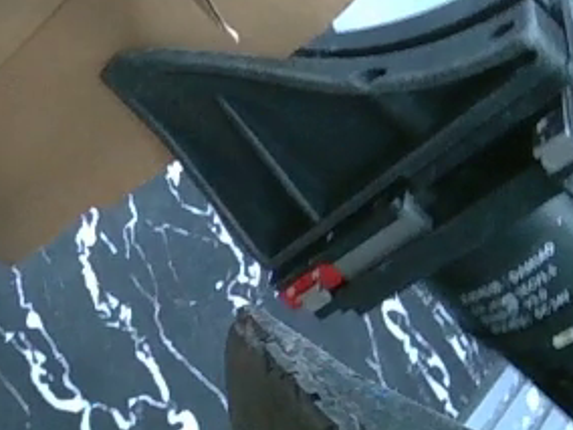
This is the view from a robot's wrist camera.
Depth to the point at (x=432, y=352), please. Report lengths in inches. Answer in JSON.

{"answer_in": 23.4}

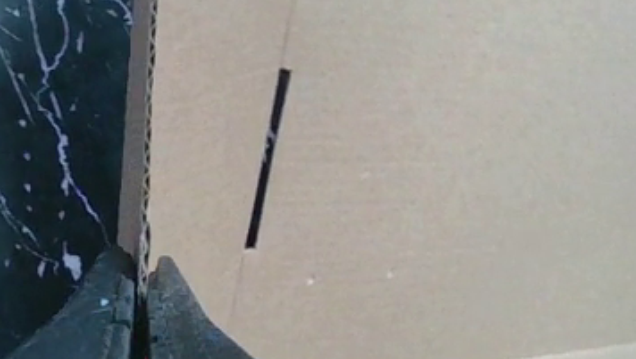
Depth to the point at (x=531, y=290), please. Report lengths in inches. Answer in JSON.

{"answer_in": 13.0}

